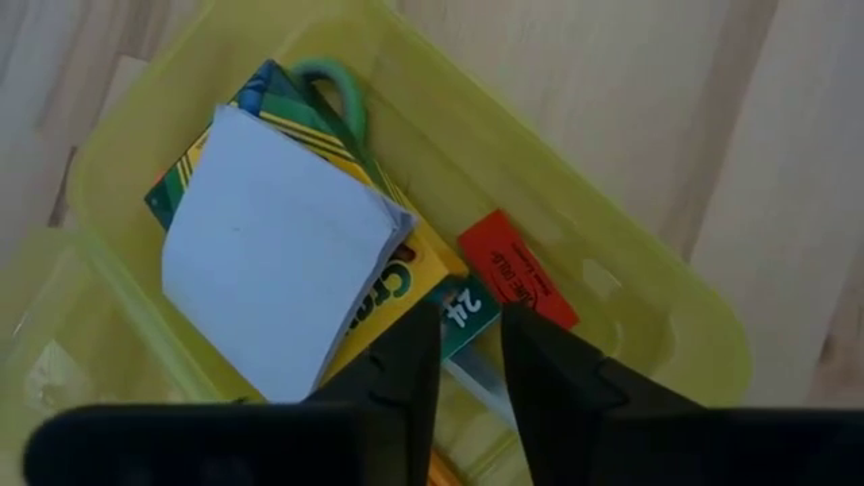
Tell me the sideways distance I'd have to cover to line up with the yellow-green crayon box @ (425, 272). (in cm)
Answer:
Left 1.3 centimetres
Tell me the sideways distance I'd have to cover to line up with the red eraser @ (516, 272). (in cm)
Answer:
Right 1.9 centimetres
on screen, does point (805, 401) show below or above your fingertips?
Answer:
Below
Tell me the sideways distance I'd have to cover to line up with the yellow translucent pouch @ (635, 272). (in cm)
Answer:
Right 6.8 centimetres
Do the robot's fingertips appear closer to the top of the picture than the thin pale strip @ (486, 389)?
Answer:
Yes
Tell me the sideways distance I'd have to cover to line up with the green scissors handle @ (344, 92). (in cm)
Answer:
Left 4.6 centimetres
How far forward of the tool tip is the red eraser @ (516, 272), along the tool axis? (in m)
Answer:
0.049 metres
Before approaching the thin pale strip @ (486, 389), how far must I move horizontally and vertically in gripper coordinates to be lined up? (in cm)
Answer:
Right 0.9 centimetres / down 5.3 centimetres
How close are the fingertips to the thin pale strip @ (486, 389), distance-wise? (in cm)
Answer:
6.9 centimetres
